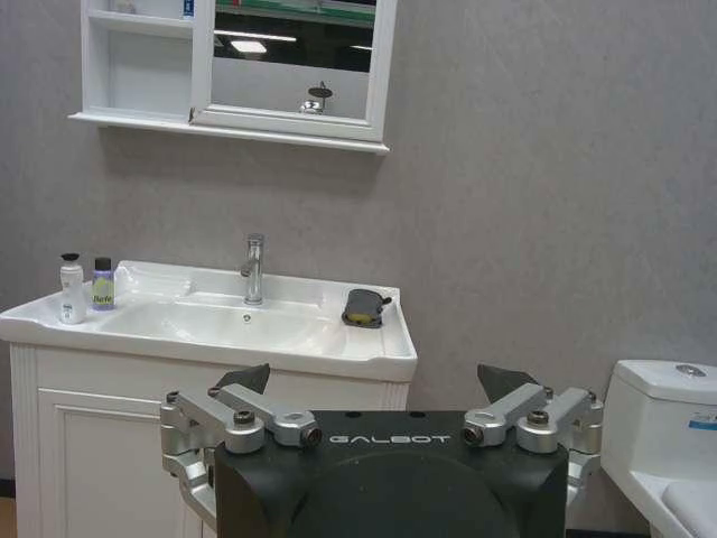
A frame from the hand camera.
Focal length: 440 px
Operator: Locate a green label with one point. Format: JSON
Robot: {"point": [104, 286]}
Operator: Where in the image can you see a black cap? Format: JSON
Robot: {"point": [71, 257]}
